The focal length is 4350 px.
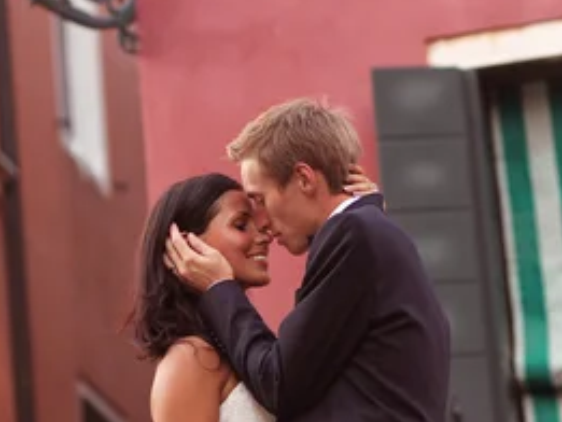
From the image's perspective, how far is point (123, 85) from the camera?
1015 inches

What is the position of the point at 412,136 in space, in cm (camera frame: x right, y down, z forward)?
(47, -27, 1569)

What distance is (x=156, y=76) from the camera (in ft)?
54.0

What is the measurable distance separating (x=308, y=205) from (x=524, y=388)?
7.34 meters

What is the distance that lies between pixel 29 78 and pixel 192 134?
22.4 ft

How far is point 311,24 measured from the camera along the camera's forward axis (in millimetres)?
16341

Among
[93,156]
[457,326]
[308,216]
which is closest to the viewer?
[308,216]

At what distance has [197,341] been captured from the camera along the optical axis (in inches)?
339

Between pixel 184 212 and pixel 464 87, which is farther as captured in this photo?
pixel 464 87

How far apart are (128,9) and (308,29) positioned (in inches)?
29.9

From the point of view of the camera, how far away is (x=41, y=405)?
22303mm

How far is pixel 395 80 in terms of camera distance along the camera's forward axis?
15.8 meters

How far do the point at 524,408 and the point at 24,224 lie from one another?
694 centimetres

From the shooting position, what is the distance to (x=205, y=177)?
8.76 metres

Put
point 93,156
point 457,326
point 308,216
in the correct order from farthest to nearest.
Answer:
point 93,156 → point 457,326 → point 308,216

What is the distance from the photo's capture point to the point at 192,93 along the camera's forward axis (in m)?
16.4

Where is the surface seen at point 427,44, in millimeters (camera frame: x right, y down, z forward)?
(542, -618, 16113)

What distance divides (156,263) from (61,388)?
14064 mm

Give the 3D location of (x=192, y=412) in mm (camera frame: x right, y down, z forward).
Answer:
(-173, 394, 8512)

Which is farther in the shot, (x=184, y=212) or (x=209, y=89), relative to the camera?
(x=209, y=89)

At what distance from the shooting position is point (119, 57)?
84.3ft

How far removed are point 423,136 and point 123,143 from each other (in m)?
9.91
